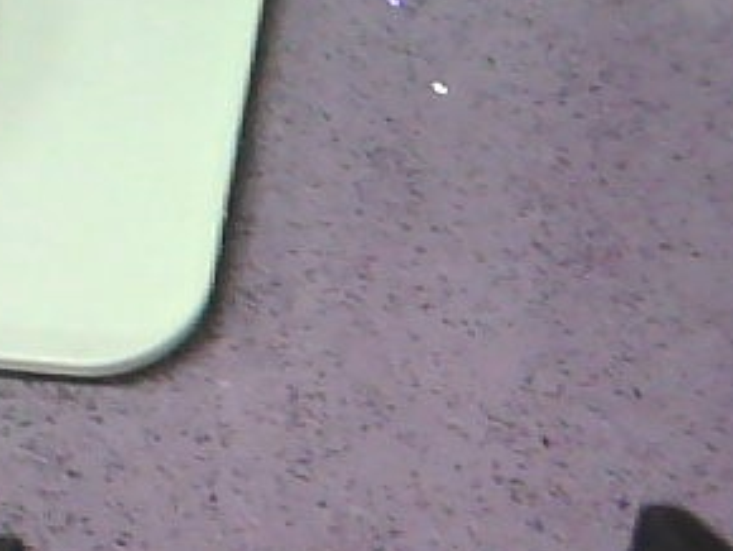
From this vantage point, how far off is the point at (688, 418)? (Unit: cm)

36.6

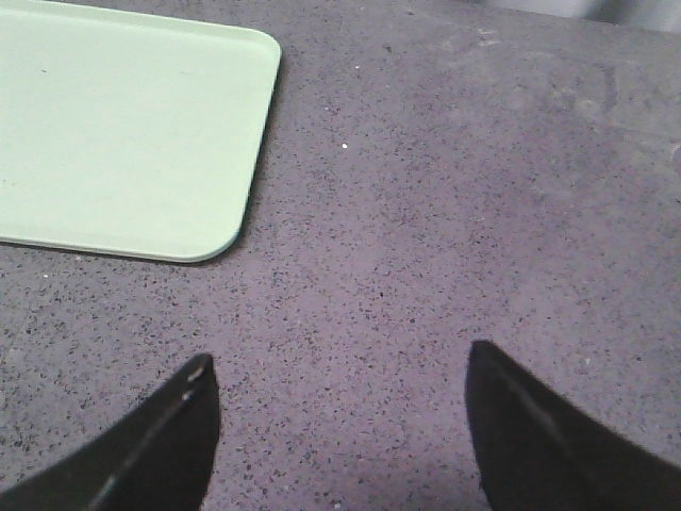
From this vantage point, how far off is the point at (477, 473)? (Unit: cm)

29.0

